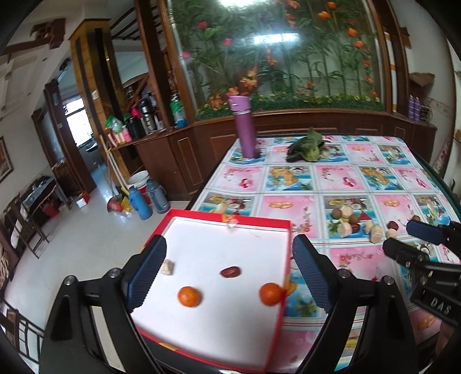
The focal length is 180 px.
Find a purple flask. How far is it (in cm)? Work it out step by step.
Position in the image: (243, 127)
Endpoints: (235, 128), (253, 125)
Apparent span = sqrt((253 - 235)**2 + (128 - 125)**2) = 18 px
Real span ~ 6.1 cm
Depth = focal length * real span / apparent span = 180 * 6.1 / 18 = 61.0 cm
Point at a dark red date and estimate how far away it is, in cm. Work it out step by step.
Position in the image: (230, 271)
Endpoints: (220, 275), (241, 269)
Apparent span = sqrt((241 - 220)**2 + (275 - 269)**2) = 22 px
Real span ~ 3.3 cm
Depth = focal length * real span / apparent span = 180 * 3.3 / 22 = 27.0 cm
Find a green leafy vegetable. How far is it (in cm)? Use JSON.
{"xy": [307, 147], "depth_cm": 47.1}
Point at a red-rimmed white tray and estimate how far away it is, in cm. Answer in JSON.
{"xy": [219, 325], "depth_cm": 19.4}
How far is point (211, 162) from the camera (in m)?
1.655
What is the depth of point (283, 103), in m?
1.251
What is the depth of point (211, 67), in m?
1.197
